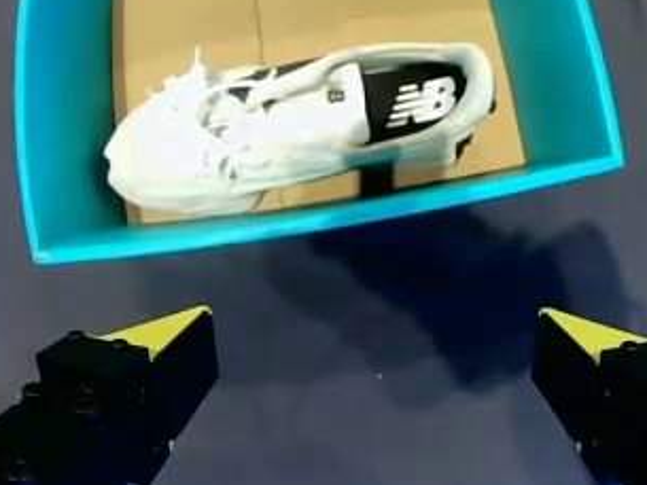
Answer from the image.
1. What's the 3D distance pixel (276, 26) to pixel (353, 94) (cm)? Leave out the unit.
15.0
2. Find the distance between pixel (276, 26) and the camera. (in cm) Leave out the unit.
34.9
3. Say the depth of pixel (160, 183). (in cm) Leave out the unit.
29.9
